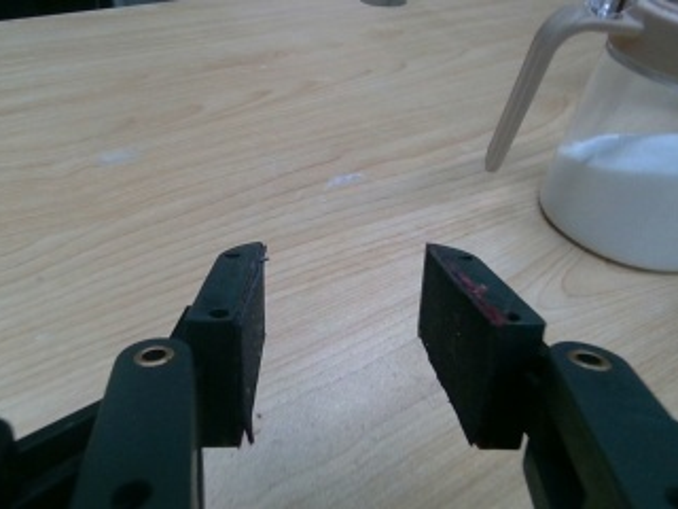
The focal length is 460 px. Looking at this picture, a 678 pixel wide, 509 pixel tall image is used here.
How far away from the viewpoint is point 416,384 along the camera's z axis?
15.7 cm

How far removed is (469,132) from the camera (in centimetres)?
28.9

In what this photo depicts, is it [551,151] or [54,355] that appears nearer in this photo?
[54,355]

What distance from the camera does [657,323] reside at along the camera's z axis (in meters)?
0.187

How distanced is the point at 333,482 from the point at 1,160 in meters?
0.238

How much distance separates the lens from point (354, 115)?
0.968 ft

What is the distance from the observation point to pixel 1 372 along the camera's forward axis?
0.145m

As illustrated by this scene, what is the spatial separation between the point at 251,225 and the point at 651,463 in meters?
0.178

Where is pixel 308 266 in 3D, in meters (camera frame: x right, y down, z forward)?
(-0.013, 0.005, 0.194)

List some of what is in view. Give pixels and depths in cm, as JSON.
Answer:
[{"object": "jar", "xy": [657, 160], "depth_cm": 18.0}]

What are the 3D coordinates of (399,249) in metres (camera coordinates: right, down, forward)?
(0.026, -0.002, 0.206)

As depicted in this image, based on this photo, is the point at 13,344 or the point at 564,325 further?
the point at 564,325

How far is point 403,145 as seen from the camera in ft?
0.894

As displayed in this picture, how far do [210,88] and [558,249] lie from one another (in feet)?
0.782

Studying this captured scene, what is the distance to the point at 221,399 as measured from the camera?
0.074m

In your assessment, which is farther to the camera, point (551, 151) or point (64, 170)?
point (551, 151)

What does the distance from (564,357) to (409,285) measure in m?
0.119

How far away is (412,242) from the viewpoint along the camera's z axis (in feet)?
0.689
